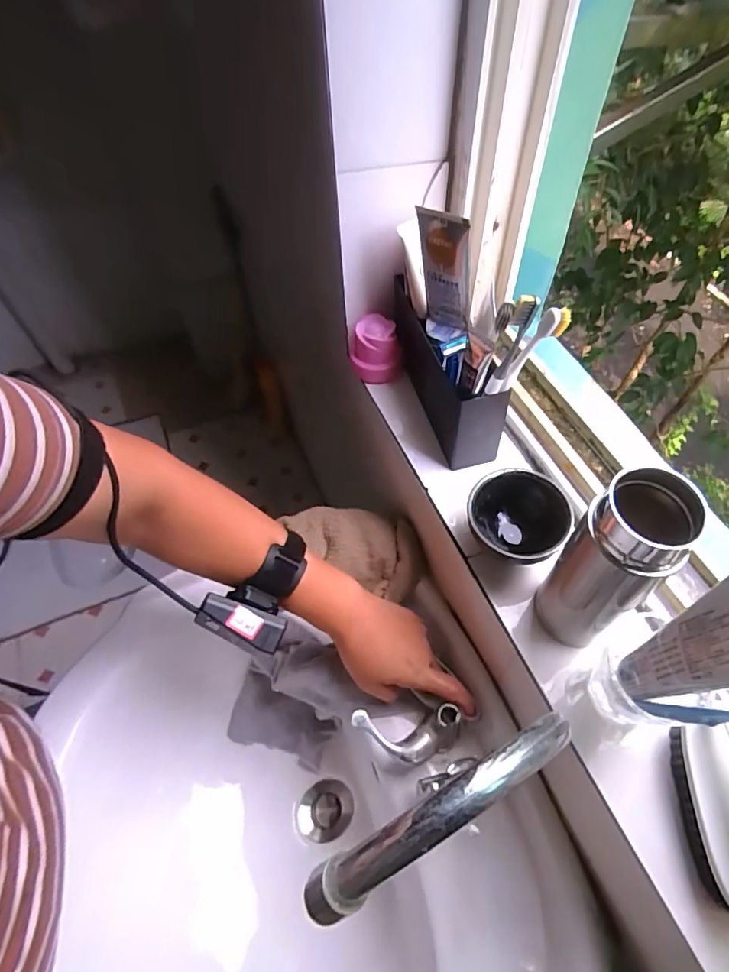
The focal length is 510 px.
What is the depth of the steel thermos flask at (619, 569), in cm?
36.5
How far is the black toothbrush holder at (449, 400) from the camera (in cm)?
52.2
